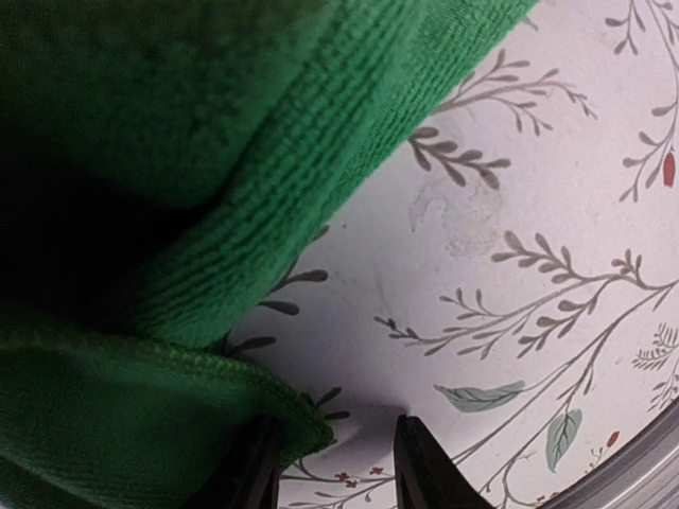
the spot at (644, 139) observed depth = 7 cm.
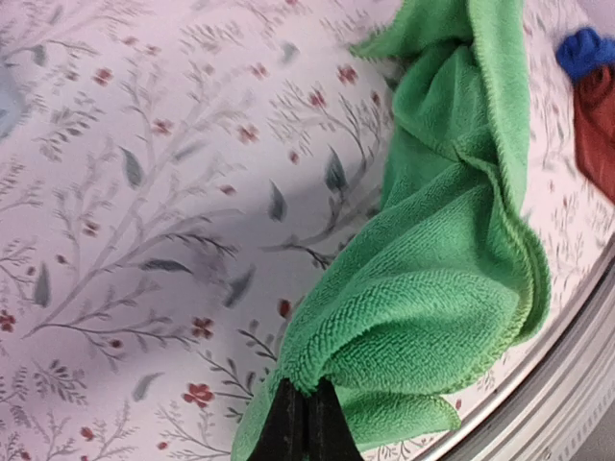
the spot at (349, 131) observed depth = 23 cm.
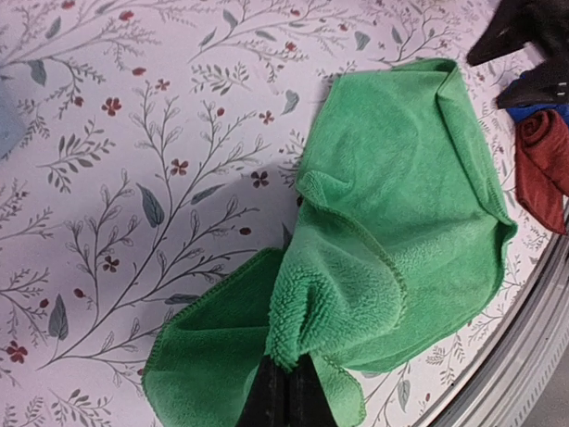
the spot at (399, 20) observed depth = 34 cm.
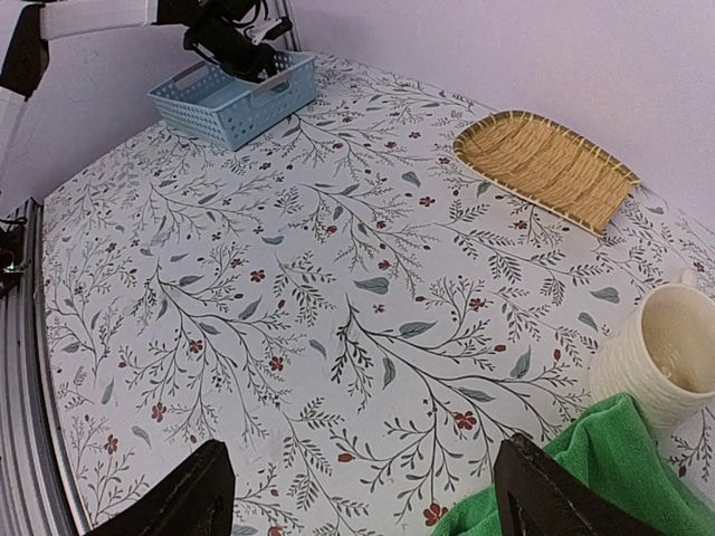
the spot at (572, 40) observed depth = 36 cm.
